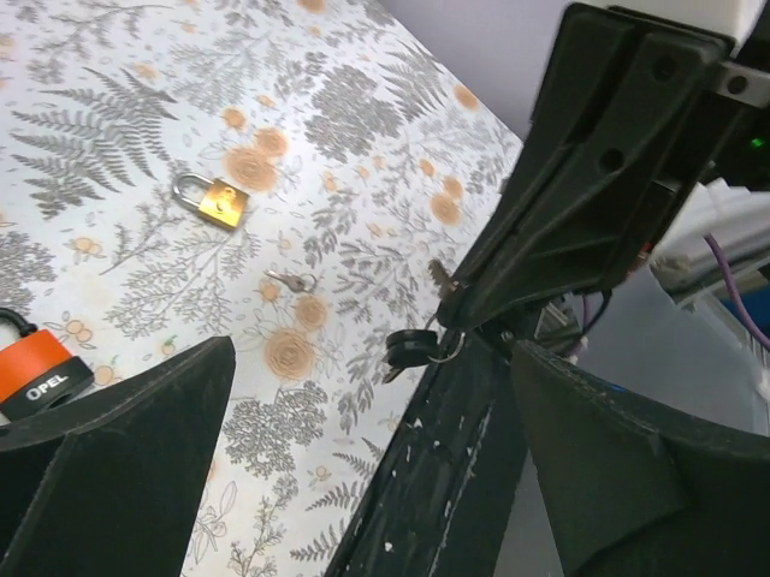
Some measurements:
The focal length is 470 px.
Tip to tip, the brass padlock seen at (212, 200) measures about 6.1 centimeters.
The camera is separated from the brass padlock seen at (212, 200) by 37.8 centimeters.
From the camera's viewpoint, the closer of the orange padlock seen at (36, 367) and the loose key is the orange padlock.
